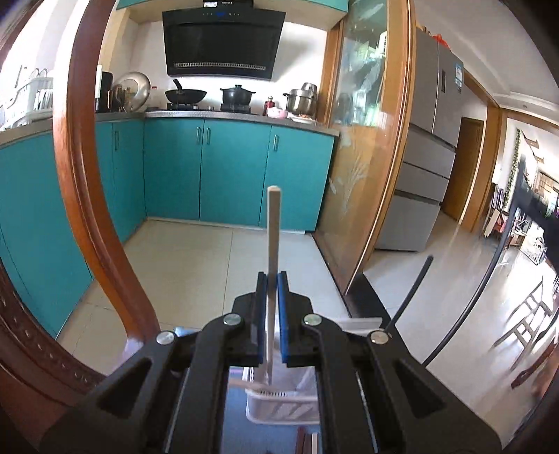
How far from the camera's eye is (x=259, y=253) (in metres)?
1.298

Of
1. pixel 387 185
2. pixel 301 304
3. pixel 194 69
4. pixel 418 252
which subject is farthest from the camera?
pixel 418 252

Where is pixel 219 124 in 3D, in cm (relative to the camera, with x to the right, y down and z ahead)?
(-29.9, -60.1, 116.2)

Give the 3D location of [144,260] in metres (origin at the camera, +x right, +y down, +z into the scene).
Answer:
(-0.688, 0.198, 1.031)

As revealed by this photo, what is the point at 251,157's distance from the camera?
1.282 meters

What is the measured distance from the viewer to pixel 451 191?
2.786 metres

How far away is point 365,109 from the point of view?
945mm

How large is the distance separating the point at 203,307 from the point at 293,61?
1873mm

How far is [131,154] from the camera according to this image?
3.341ft

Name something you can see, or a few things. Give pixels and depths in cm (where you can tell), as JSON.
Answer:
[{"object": "grey fridge", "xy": [426, 157], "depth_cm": 116.4}, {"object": "white slotted utensil basket", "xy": [279, 409]}, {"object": "black chopstick", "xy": [412, 290]}, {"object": "white chopstick", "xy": [273, 230]}]

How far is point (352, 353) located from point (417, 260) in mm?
1864

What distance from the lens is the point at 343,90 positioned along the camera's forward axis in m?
1.195

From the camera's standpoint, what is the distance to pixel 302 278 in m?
1.158

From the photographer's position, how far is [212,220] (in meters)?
1.461

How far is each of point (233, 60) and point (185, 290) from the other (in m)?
1.585

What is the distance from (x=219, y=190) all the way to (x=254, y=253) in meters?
0.466

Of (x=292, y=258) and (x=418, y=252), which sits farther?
(x=418, y=252)

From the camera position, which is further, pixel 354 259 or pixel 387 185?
pixel 354 259
